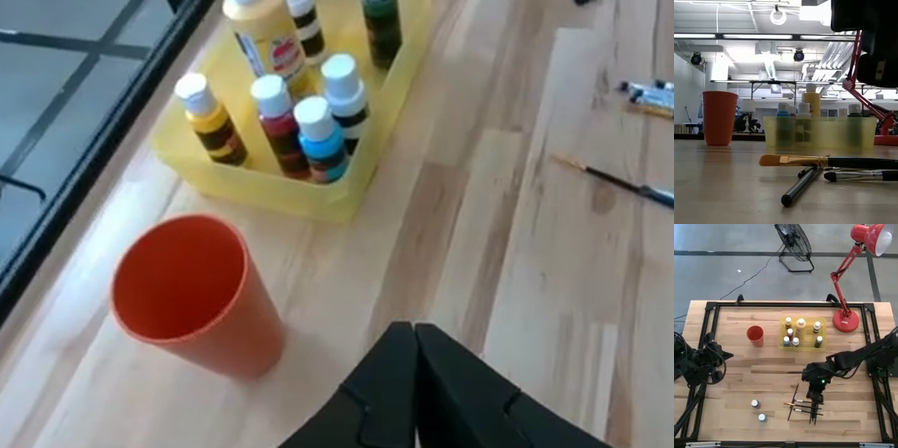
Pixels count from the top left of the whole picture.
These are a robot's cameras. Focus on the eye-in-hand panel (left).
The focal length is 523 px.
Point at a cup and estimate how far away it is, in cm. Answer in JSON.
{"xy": [193, 297], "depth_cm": 36.6}
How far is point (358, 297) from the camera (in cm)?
41.5
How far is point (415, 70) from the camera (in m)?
0.51
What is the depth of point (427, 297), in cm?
40.6
